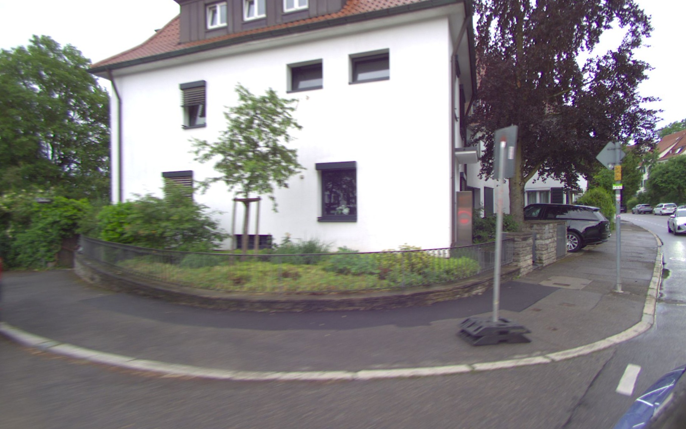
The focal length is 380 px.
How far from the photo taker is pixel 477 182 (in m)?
18.6

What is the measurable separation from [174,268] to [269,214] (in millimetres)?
3451

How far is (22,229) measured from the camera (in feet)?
52.5

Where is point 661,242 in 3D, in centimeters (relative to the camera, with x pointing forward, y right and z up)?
(1797, 1535, -131)

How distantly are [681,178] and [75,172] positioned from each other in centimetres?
7773

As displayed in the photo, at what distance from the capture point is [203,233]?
10153 mm

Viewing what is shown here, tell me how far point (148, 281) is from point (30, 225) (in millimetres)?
13315

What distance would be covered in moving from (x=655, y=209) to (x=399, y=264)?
74274 mm

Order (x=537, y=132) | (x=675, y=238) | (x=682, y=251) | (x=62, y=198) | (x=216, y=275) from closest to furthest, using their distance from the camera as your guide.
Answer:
1. (x=216, y=275)
2. (x=537, y=132)
3. (x=682, y=251)
4. (x=62, y=198)
5. (x=675, y=238)

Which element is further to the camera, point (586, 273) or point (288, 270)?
point (586, 273)

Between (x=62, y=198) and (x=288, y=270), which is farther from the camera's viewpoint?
(x=62, y=198)

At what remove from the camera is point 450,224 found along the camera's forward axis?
9536 mm

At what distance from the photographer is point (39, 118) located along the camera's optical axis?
2168 centimetres

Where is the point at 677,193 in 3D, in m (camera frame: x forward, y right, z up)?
(62.51, 56.15, 3.44)

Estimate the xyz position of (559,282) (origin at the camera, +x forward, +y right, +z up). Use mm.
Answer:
(8251, 4773, -1431)

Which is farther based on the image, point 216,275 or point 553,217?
point 553,217

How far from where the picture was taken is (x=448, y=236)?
9.54m

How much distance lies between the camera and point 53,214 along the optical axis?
596 inches

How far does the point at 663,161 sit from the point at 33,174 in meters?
96.8

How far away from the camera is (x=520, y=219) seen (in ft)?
47.1

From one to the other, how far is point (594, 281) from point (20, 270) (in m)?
19.3

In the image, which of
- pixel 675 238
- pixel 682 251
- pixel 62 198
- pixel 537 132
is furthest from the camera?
pixel 675 238

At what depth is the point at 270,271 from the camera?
23.8 ft
